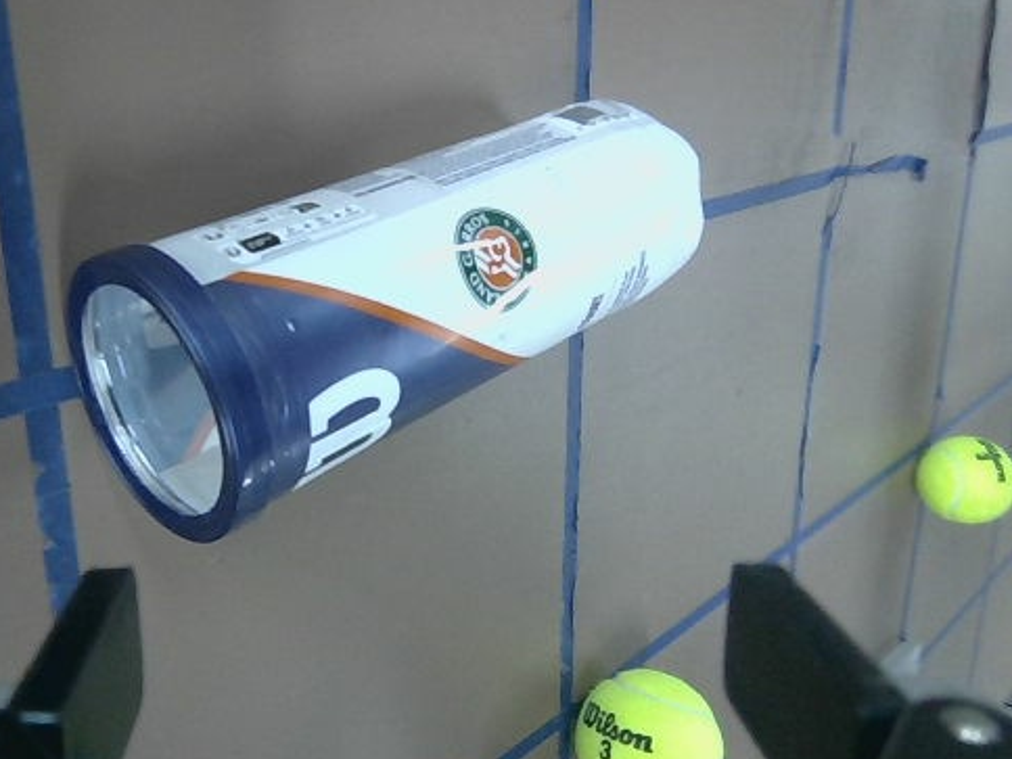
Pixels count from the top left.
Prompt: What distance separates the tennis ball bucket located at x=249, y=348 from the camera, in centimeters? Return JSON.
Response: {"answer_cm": 21.9}

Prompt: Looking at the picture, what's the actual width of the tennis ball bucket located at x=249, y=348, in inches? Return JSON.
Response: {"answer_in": 2.6}

